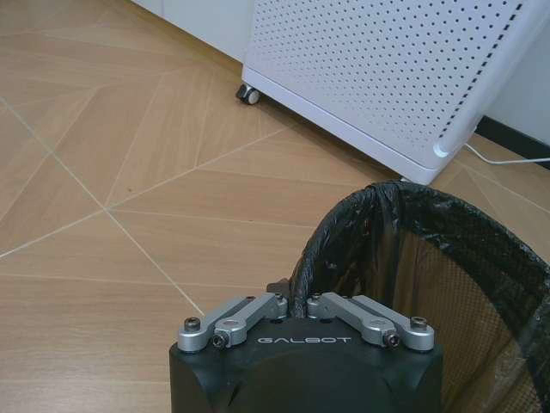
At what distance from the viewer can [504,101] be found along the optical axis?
1006mm

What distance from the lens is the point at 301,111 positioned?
0.843 metres

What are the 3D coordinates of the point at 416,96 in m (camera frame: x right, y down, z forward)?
(0.269, -0.218, 0.645)

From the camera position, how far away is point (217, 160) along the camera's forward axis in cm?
76.3

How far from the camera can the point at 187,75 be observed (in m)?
1.025

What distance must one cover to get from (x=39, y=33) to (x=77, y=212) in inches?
32.12

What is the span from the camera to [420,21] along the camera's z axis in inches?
23.03

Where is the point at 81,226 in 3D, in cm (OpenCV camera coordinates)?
(-32.9, 2.6, 57.3)

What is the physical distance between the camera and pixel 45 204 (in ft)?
1.943

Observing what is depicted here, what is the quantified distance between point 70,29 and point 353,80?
983mm

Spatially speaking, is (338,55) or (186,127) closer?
(338,55)

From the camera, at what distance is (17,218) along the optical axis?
0.562m

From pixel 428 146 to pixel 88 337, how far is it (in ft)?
2.185

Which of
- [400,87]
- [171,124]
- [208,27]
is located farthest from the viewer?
[208,27]

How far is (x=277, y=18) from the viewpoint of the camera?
2.537ft

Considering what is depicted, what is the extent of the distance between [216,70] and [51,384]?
947mm

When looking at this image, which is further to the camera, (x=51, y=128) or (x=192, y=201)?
(x=51, y=128)
